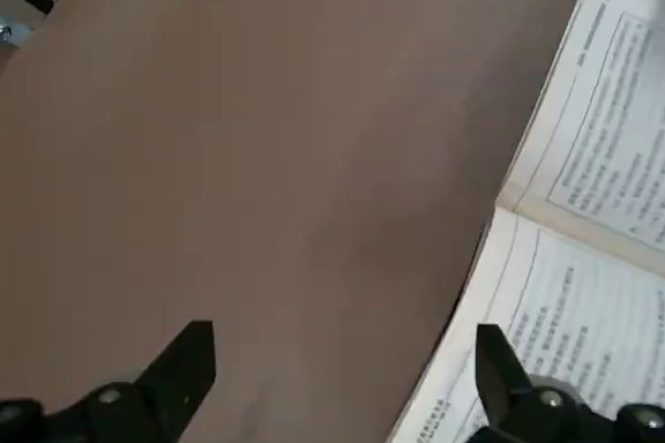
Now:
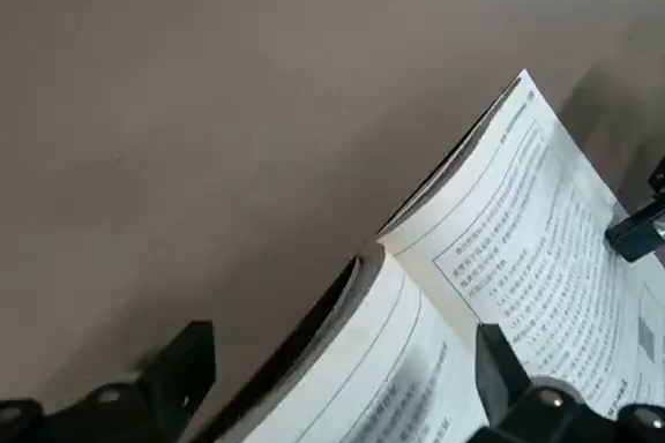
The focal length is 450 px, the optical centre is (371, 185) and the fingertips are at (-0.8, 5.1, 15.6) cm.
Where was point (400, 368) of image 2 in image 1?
[526, 300]
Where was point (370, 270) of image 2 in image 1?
[487, 232]
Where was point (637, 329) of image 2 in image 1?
out of view
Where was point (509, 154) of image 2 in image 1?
[594, 68]
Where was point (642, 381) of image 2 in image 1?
out of view
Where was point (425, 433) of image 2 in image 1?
[565, 340]
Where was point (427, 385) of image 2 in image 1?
[556, 306]
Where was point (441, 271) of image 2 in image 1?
[558, 205]
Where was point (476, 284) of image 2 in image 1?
[596, 203]
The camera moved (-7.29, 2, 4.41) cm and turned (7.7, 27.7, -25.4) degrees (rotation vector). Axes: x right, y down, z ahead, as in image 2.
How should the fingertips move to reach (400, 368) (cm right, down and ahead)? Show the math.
Same point in image 1: (526, 300)
Lens distortion: small
With the camera's turn undone = (526, 300) rotated by (-7.7, -27.7, 25.4) degrees = (231, 373)
Shift in x = 231 − 400 = -169 px
Pixels from centre = 231 − 371 = -140 px
Depth = (focal length × move right − pixels from centre × move ahead) / shift = (450 × (-7.29) − (-140) × 4.41) / (-169) = (-3280.5 − (-617.4)) / (-169) = -2663.1 / (-169) = 15.8 cm
Right of the camera = (x − centre x) × depth / focal length = (400 − 371) × 15.8 / 450 = 1.0 cm
Down from the camera = (y − centre y) × depth / focal length = (368 − 185) × 15.8 / 450 = 6.4 cm
Offset = (right, down, depth) − fingertips = (1.0, 6.4, 15.8) − (-0.8, 5.1, 15.6) = (1.8, 1.3, 0.2) cm
If I closed now, would that point be between the fingertips? maybe
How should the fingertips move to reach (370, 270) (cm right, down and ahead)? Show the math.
Same point in image 1: (487, 232)
Lens distortion: small
With the camera's turn undone = (487, 232) rotated by (-7.7, -27.7, 25.4) degrees = (225, 292)
Shift in x = 225 − 370 = -145 px
Pixels from centre = 225 − 371 = -146 px
Depth = (focal length × move right − pixels from centre × move ahead) / shift = (450 × (-7.29) − (-146) × 4.41) / (-145) = (-3280.5 − (-643.86)) / (-145) = -2636.64 / (-145) = 18.2 cm
Right of the camera = (x − centre x) × depth / focal length = (370 − 371) × 18.2 / 450 = 0.0 cm
Down from the camera = (y − centre y) × depth / focal length = (270 − 185) × 18.2 / 450 = 3.4 cm
Offset = (right, down, depth) − fingertips = (0.0, 3.4, 18.2) − (-0.8, 5.1, 15.6) = (0.8, -1.7, 2.6) cm
If I closed now, would that point be between the fingertips? no
